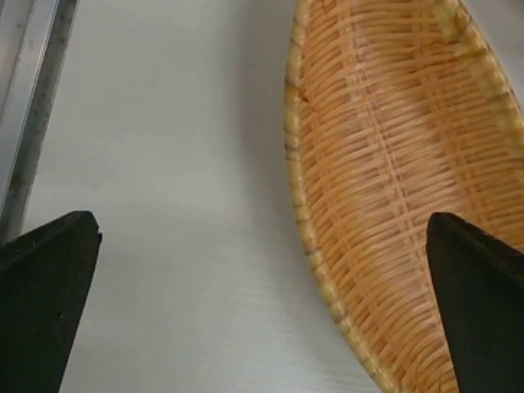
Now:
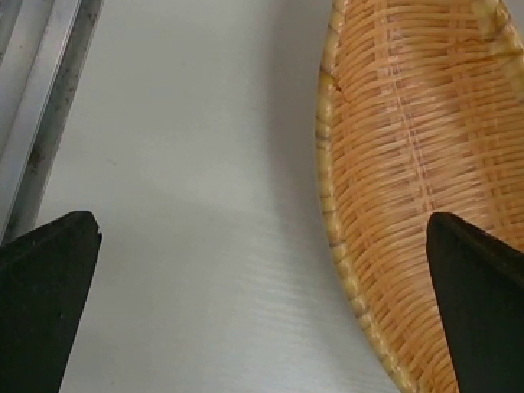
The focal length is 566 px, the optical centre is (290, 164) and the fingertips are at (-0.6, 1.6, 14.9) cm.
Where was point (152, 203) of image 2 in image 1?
[132, 219]
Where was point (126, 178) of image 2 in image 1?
[105, 197]
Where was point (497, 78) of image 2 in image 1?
[463, 79]
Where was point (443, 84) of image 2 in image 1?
[412, 87]
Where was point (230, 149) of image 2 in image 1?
[204, 163]
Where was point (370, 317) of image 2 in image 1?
[349, 321]
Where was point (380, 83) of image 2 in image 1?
[349, 89]
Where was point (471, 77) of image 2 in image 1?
[438, 79]
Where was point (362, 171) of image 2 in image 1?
[336, 177]
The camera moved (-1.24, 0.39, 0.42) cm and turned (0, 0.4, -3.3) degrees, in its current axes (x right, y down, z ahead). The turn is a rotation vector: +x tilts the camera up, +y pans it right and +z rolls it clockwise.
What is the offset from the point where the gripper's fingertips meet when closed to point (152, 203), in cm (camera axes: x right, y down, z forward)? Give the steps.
Same point in image 1: (132, 219)
Lens distortion: small
With the camera's turn undone = (132, 219) rotated by (0, -0.4, 3.3) degrees = (125, 210)
Shift in x = 125 − 152 = -27 px
Pixels from centre = 125 − 290 = -165 px
Depth = (focal length × move right − pixels from centre × move ahead) ÷ shift = (566 × (-1.24) − (-165) × 0.42) ÷ (-27) = (-701.84 − (-69.3)) ÷ (-27) = -632.54 ÷ (-27) = 23.4 cm
Right of the camera = (x − centre x) × depth ÷ focal length = (152 − 290) × 23.4 ÷ 566 = -5.7 cm
Down from the camera = (y − centre y) × depth ÷ focal length = (203 − 164) × 23.4 ÷ 566 = 1.6 cm
Offset = (right, down, depth) − fingertips = (-5.7, 1.6, 23.4) − (-0.6, 1.6, 14.9) = (-5.1, 0.0, 8.5) cm
Between the fingers? no
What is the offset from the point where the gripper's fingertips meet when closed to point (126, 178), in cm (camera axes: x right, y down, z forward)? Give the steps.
Same point in image 1: (105, 197)
Lens distortion: small
With the camera's turn undone = (105, 197) rotated by (0, -0.4, 3.3) degrees = (99, 186)
Shift in x = 99 − 126 = -27 px
Pixels from centre = 99 − 290 = -191 px
Depth = (focal length × move right − pixels from centre × move ahead) ÷ shift = (566 × (-1.24) − (-191) × 0.42) ÷ (-27) = (-701.84 − (-80.22)) ÷ (-27) = -621.62 ÷ (-27) = 23.0 cm
Right of the camera = (x − centre x) × depth ÷ focal length = (126 − 290) × 23.0 ÷ 566 = -6.7 cm
Down from the camera = (y − centre y) × depth ÷ focal length = (178 − 164) × 23.0 ÷ 566 = 0.6 cm
Offset = (right, down, depth) − fingertips = (-6.7, 0.6, 23.0) − (-0.6, 1.6, 14.9) = (-6.1, -1.0, 8.1) cm
Between the fingers? no
